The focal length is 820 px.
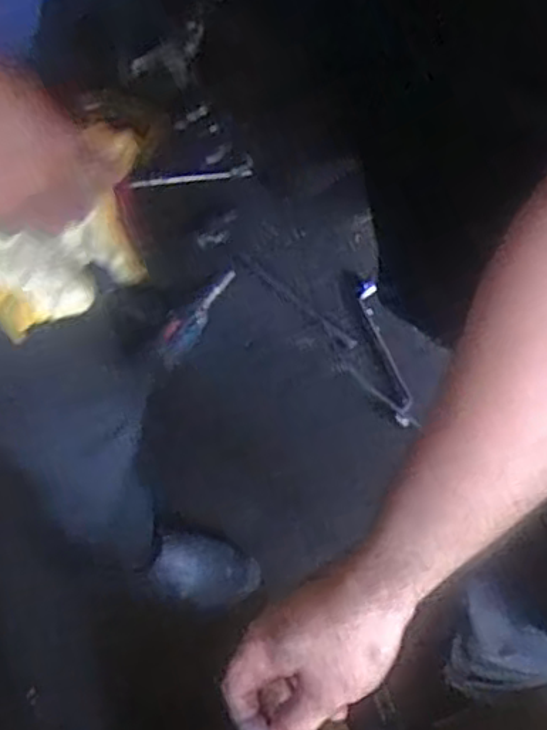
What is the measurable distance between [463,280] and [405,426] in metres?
0.445

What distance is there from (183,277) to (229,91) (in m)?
0.405

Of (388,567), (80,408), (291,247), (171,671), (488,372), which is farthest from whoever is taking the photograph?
(291,247)

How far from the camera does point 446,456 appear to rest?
15.80 inches

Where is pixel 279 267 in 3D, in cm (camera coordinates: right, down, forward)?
(0.9, -17.1, 144.1)

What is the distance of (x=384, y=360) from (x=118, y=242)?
832 millimetres

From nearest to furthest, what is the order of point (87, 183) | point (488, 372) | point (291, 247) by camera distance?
point (488, 372) → point (87, 183) → point (291, 247)

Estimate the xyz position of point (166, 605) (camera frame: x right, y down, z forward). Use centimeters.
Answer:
(-15.1, 34.0, 114.6)

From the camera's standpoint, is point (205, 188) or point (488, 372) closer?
point (488, 372)

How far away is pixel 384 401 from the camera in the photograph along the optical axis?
1305 mm

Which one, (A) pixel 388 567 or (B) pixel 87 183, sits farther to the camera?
(B) pixel 87 183

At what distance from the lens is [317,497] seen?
1.305m

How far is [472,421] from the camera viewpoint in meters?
0.391

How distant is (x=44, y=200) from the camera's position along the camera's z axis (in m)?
0.452

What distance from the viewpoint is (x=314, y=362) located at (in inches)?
54.46

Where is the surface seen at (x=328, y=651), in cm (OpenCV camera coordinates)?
(2.9, 15.2, 43.2)

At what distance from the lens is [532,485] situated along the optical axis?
40.0 centimetres

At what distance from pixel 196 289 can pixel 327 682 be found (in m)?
1.078

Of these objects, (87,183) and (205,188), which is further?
(205,188)

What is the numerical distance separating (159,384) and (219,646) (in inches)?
16.97

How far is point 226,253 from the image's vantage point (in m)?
1.440

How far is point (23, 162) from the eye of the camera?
434 mm

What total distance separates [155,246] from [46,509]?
0.479 metres
